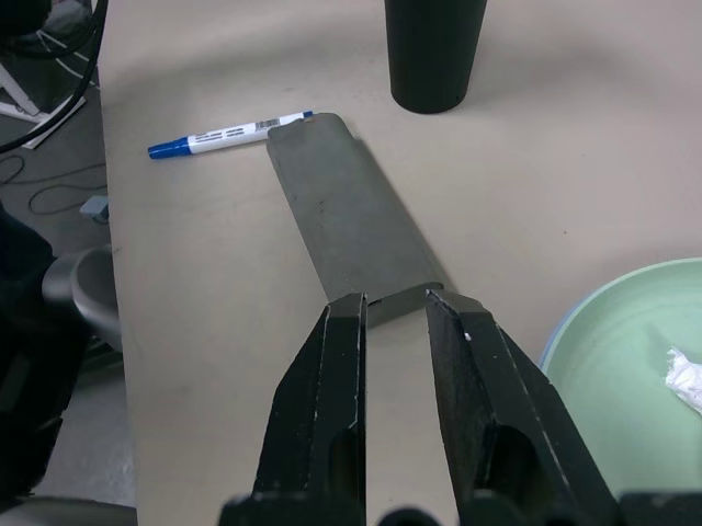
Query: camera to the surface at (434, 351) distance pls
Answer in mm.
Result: 83mm
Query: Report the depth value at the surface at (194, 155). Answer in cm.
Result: 27.2cm
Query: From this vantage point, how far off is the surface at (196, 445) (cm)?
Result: 9.4cm
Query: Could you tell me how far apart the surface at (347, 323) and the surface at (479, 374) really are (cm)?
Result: 2.2cm
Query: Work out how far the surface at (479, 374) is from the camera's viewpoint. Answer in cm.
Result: 5.9cm
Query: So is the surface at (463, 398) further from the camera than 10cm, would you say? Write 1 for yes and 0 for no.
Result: 0
